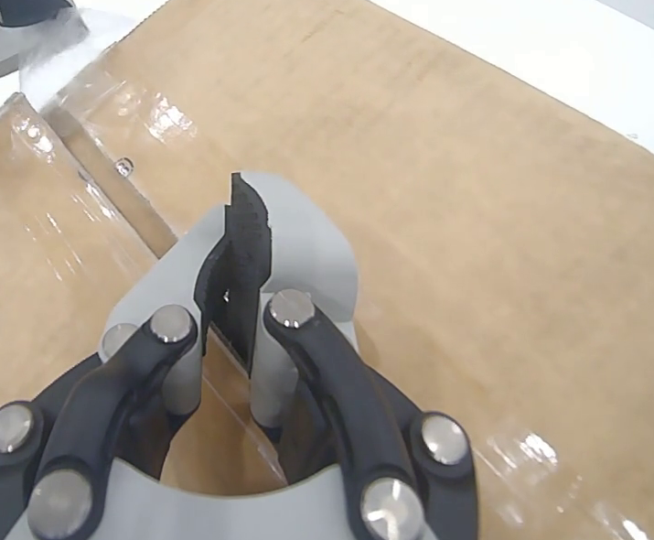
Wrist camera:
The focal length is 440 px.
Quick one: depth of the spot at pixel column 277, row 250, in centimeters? approx. 10.3 centimeters
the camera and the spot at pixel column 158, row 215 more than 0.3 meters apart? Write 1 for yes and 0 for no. 0
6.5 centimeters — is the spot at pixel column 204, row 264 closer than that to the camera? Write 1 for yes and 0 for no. 0
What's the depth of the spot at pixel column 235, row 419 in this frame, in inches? approx. 4.8 inches
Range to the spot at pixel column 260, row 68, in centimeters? approx. 16.2 centimeters
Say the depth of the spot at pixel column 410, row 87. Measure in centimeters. approx. 15.5 centimeters
